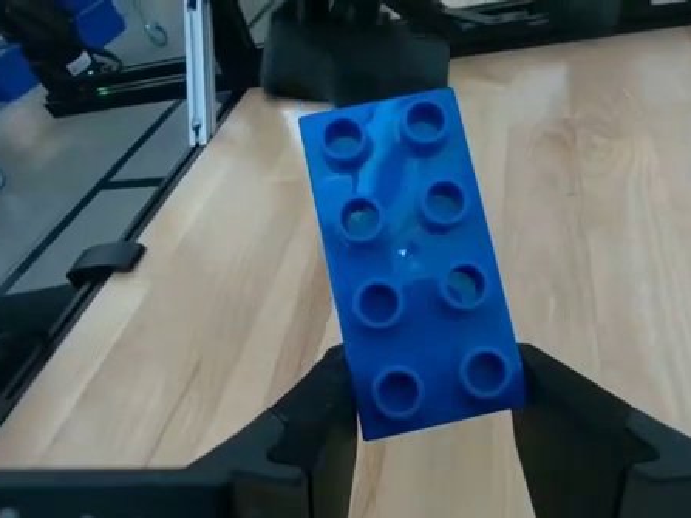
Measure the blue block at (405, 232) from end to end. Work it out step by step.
True size ≈ 6.4 cm
Opposite edges: (378, 102), (446, 421)
Apparent size = sqrt((446 - 378)^2 + (421 - 102)^2) = 326 px
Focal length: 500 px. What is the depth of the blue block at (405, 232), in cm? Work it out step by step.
Depth = focal length * true size / apparent size = 500 * 6.4 / 326 = 9.8 cm
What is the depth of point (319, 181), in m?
0.10
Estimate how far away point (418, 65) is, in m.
0.17
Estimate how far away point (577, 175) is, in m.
0.31
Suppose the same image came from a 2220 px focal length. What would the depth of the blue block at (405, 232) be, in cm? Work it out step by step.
Depth = focal length * true size / apparent size = 2220 * 6.4 / 326 = 43.6 cm
